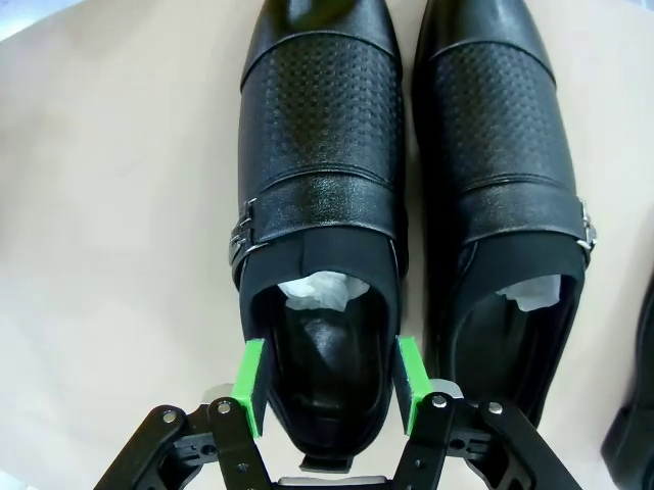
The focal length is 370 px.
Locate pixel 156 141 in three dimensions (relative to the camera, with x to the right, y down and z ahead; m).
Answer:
(-0.110, -0.072, 0.214)

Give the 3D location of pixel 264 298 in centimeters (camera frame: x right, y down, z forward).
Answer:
(-2.6, 1.9, 15.2)

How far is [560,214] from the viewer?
0.420 ft

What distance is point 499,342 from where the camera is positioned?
19.5 cm

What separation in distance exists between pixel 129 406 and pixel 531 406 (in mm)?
314

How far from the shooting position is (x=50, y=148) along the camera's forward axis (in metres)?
0.219

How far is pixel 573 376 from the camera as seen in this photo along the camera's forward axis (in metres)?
0.244

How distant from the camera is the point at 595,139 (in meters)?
0.193

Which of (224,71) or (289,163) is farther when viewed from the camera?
(224,71)

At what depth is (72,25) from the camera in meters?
0.191

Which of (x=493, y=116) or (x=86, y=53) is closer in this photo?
(x=493, y=116)

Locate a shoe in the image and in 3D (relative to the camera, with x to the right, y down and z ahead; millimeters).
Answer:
(322, 204), at (-2, -18, 138)

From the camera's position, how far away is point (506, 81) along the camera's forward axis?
14.4cm

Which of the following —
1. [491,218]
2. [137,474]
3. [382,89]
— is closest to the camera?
[137,474]

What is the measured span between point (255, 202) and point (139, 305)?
15.7cm

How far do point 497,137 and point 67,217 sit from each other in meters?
0.286

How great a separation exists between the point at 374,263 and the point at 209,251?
0.447ft

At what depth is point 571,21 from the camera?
0.564 ft
